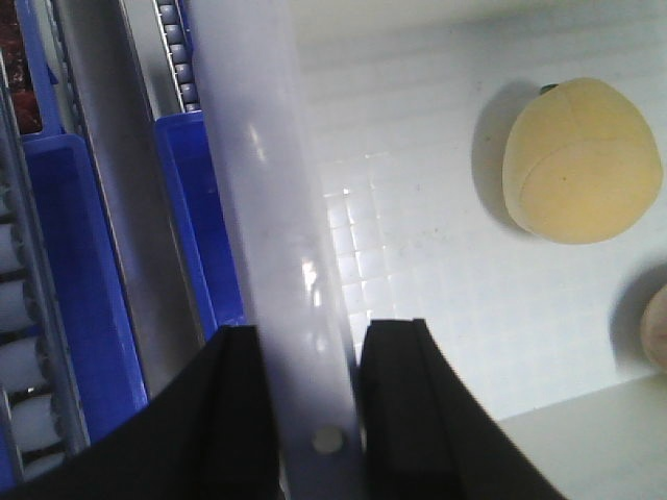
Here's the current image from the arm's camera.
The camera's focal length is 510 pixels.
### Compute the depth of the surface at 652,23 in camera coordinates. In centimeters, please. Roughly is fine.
Roughly 34 centimeters.

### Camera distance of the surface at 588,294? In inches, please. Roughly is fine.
I'd say 13 inches.

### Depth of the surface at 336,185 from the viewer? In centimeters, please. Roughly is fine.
Around 30 centimeters.

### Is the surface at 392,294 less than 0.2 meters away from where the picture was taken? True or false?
False.

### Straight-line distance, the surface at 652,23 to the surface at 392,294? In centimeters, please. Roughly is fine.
roughly 25 centimeters

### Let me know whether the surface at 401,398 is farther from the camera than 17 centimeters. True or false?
False.

